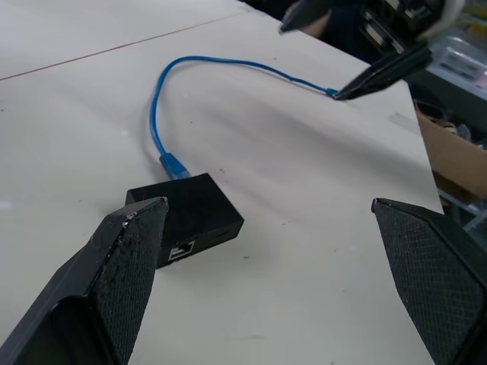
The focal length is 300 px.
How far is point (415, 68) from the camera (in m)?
0.21
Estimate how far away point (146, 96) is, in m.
0.26
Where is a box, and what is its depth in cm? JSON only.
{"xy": [191, 216], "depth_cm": 16.1}
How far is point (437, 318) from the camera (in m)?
0.07
